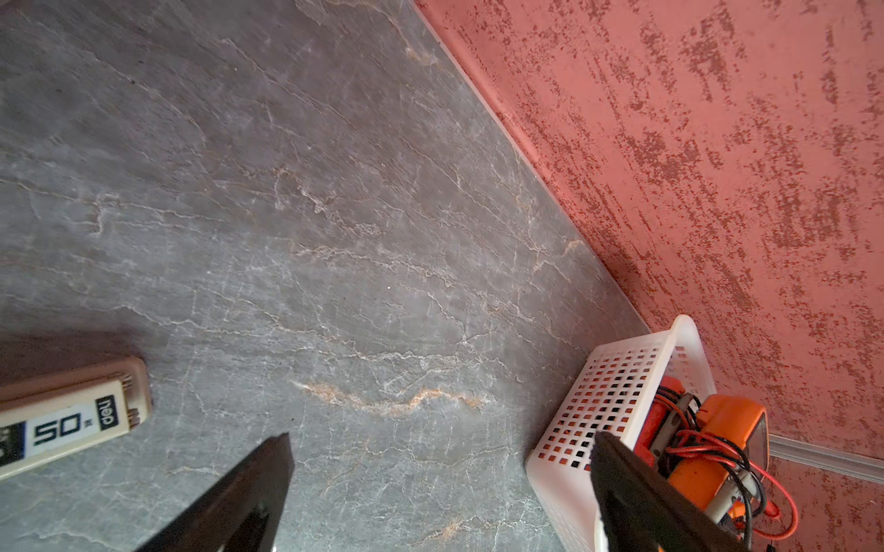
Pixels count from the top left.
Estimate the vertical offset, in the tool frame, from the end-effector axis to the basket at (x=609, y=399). 15.9 centimetres down
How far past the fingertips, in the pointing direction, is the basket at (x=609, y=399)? roughly 16.3 centimetres
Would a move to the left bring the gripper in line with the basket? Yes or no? no
